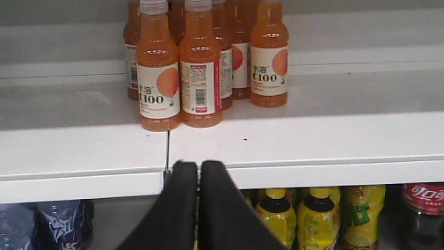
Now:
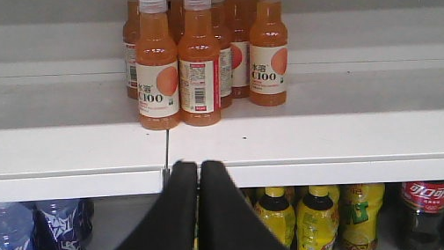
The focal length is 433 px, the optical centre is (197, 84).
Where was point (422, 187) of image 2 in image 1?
[423, 188]
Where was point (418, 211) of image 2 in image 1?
[420, 213]
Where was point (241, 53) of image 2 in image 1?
[242, 54]
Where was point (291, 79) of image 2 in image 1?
[292, 80]
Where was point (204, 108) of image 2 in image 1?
[205, 109]
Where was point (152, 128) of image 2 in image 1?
[153, 130]
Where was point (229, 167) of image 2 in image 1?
[229, 168]
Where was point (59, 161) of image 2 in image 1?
[59, 162]
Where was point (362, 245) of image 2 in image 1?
[363, 246]
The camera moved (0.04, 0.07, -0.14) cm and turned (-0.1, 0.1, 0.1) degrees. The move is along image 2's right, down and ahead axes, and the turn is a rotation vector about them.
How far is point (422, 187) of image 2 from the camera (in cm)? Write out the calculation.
In image 1: (423, 188)
Lens distortion: small
Corrected for the turn = (423, 188) rotated by (0.1, -0.1, -0.1) degrees = (422, 187)
Shift in x = 422 − 422 = 0 px, too small to triangulate
Depth by eye ≈ 75.2 cm
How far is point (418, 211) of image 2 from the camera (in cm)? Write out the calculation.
In image 1: (420, 213)
Lens distortion: small
Corrected for the turn = (420, 213) rotated by (0.1, -0.1, -0.1) degrees = (419, 212)
Shift in x = 419 − 418 = 1 px, too small to triangulate
Depth by eye ≈ 76.3 cm
